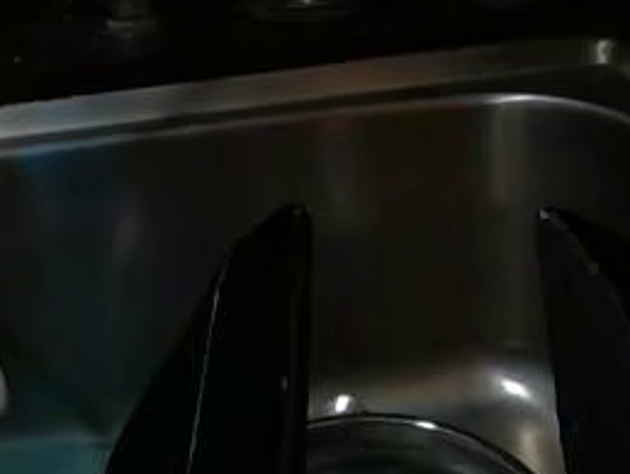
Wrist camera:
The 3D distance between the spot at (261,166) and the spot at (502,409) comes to 7.0 in.
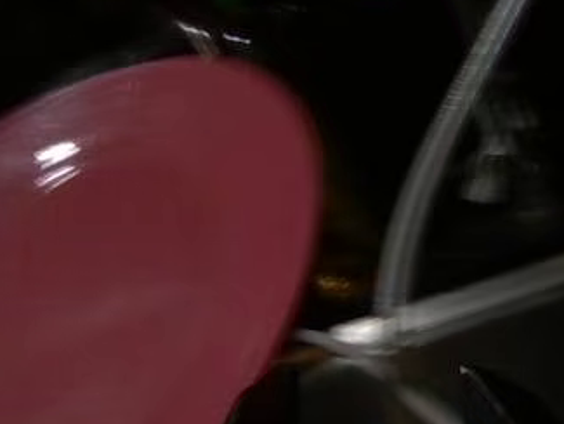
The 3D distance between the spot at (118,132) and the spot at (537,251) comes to 13.0 in.
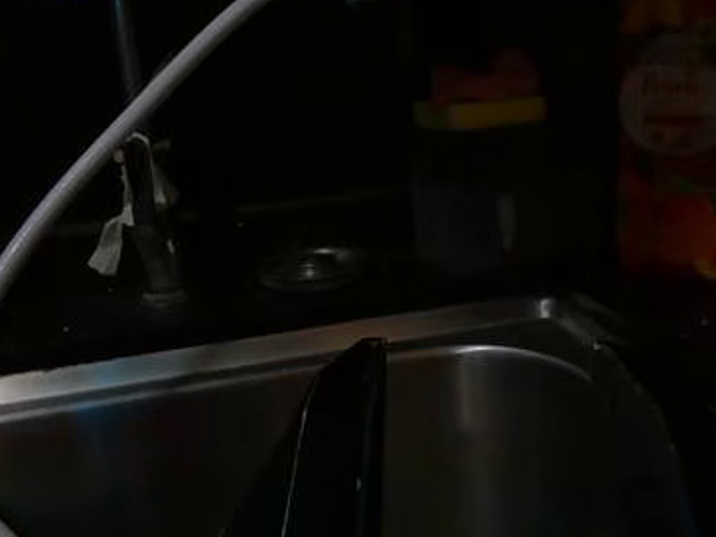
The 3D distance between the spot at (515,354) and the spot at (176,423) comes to 8.3 in.
